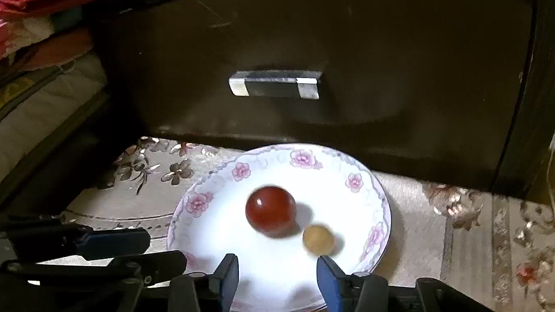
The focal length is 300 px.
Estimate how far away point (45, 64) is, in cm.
28.5
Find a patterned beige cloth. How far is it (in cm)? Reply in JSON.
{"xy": [499, 249], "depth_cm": 20.2}
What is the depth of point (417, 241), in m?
0.229
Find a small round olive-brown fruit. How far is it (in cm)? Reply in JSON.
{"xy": [318, 238], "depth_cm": 22.9}
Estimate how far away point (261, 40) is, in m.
0.255
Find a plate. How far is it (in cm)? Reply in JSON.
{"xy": [336, 193], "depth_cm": 27.0}
